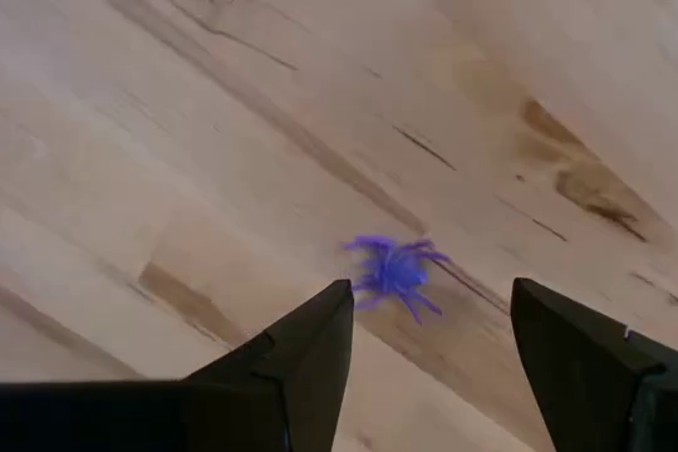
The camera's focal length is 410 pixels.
Input: How far ahead of your fingertips is the tiny purple spider-like decoration at [394, 273], counting only the way the gripper faces? [inches] Format: JSON
Output: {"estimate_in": 0.7}
Input: Looking at this frame, should the TCP go left to align with the tiny purple spider-like decoration at [394, 273]? Format: JSON
Output: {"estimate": true}
